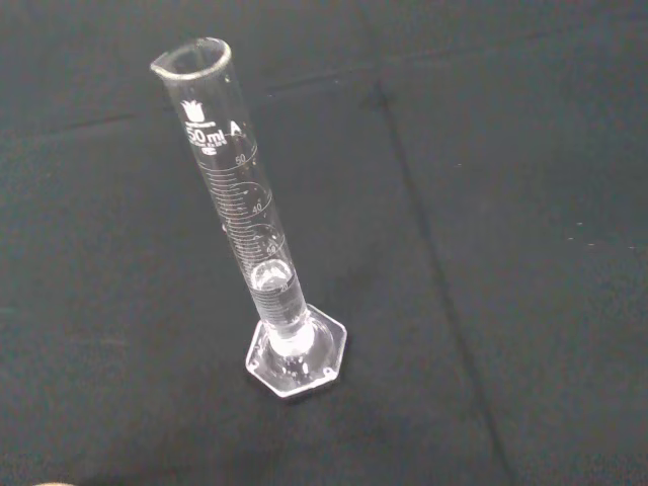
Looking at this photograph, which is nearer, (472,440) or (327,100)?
(472,440)

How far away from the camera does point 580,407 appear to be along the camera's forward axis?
12.49 inches

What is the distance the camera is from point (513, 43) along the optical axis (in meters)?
0.558

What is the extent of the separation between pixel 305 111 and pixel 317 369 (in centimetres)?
26.3

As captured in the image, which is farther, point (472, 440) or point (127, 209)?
point (127, 209)

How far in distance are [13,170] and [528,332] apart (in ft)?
1.468

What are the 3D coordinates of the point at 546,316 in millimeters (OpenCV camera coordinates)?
(126, 41, 357)

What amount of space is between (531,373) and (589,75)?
0.950 ft

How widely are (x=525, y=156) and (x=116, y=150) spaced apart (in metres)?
0.340

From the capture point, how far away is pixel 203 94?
230mm

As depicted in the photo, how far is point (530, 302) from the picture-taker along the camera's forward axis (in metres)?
0.366

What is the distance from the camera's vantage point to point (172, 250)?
1.459 feet

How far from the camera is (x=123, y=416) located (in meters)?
0.357

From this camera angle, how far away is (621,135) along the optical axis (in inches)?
17.82

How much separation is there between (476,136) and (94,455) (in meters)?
0.342

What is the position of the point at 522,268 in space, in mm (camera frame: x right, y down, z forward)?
(121, 15, 383)

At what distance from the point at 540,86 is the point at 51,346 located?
0.415 metres

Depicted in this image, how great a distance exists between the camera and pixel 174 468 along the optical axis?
1.084 feet

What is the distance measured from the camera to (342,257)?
0.414 m

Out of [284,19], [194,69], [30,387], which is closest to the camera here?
[194,69]

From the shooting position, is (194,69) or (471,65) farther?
(471,65)

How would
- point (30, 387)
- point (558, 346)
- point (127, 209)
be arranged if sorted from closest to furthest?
point (558, 346), point (30, 387), point (127, 209)

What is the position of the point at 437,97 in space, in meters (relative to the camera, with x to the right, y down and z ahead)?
(0.093, -0.123, 0.521)
